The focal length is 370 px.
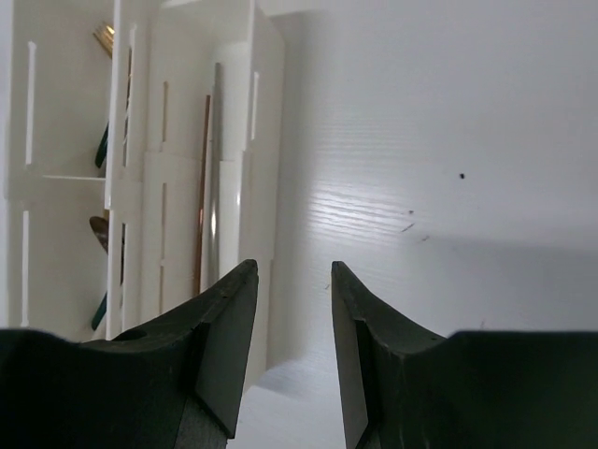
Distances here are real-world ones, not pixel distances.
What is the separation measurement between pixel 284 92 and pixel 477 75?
14.9cm

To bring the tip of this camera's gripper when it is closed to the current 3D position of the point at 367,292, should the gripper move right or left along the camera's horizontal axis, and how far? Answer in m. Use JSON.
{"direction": "right", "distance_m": 0.023}

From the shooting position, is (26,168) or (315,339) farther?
(26,168)

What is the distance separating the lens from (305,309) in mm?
308

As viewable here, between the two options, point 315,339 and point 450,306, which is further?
point 315,339

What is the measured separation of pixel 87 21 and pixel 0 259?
0.817ft

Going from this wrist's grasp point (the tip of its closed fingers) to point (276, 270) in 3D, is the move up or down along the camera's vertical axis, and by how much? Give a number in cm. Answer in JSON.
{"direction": "down", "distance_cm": 2.3}

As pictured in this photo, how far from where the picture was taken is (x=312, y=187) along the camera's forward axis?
0.989 feet

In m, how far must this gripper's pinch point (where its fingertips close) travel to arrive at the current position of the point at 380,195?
0.148

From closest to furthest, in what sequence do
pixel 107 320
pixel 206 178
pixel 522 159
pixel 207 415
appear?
pixel 207 415, pixel 522 159, pixel 107 320, pixel 206 178

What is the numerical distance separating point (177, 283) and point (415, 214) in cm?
21.3

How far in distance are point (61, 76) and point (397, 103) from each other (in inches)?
12.78

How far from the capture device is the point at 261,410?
12.99 inches

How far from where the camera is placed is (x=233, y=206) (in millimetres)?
331

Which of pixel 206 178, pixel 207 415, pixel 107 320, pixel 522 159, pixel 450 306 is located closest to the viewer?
pixel 207 415

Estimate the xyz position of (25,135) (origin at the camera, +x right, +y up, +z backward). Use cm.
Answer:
(-26.0, 8.0, -33.5)

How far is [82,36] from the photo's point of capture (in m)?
0.371

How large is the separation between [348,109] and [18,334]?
278 millimetres

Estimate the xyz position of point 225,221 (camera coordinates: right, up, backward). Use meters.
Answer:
(-0.074, 0.001, -0.335)

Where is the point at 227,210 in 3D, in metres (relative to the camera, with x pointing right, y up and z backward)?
(-0.072, 0.010, -0.334)

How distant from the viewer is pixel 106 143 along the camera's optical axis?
380 millimetres

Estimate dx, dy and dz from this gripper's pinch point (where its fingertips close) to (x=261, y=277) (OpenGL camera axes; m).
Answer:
(-0.032, -0.026, -0.151)

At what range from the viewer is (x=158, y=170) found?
11.87 inches

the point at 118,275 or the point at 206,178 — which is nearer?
the point at 118,275

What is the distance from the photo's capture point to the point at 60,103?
0.357 metres

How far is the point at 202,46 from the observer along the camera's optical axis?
12.65 inches

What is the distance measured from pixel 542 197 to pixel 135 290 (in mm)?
306
